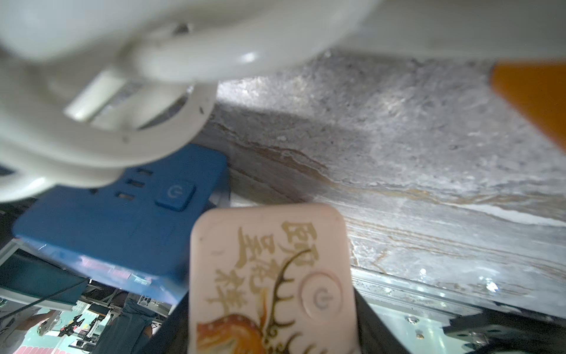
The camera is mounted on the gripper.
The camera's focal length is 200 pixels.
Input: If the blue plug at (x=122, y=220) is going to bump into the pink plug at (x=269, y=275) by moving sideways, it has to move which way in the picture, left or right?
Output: Right
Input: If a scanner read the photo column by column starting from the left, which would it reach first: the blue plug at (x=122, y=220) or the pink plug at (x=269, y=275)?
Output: The blue plug
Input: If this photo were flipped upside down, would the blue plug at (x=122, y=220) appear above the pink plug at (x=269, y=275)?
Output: No
